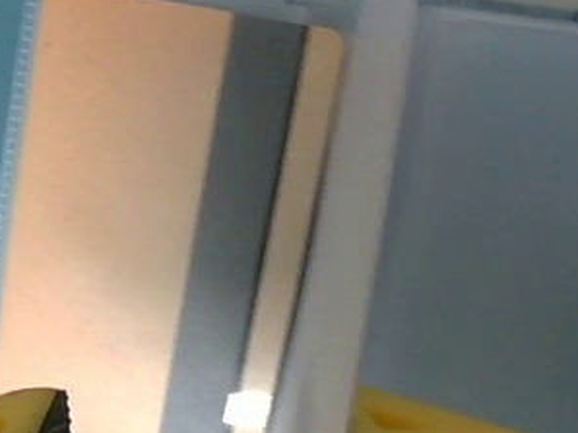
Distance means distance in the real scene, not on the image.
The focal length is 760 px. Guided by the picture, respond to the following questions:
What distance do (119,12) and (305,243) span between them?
1.96 inches

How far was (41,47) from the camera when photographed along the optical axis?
13.0 cm

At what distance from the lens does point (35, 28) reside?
12.9cm

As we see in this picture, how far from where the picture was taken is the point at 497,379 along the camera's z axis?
119mm

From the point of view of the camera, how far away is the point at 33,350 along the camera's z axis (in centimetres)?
14.2

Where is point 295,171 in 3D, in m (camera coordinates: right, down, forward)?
(0.001, -0.007, 0.121)

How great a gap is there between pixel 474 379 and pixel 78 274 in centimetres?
6.9

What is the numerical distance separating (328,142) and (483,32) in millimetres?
28

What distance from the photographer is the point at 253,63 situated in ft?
0.398

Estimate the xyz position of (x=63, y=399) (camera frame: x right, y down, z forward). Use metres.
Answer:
(-0.027, 0.022, 0.091)

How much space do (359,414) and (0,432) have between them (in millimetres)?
37

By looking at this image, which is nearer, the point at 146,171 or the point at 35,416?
the point at 35,416

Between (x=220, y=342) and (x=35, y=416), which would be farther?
(x=220, y=342)

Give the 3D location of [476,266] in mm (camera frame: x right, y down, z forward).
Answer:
(27, 7, 118)

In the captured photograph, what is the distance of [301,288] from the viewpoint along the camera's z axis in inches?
4.94

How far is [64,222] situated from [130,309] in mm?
20

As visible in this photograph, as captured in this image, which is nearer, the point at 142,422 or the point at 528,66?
the point at 528,66

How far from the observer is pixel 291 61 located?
4.68 inches

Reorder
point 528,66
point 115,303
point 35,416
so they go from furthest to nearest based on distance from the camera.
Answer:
point 115,303 → point 528,66 → point 35,416

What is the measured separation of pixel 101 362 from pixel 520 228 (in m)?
0.075

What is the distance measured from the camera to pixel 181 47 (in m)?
0.124

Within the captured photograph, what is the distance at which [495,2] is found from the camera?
116 mm

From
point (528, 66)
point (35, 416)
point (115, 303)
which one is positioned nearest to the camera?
point (35, 416)
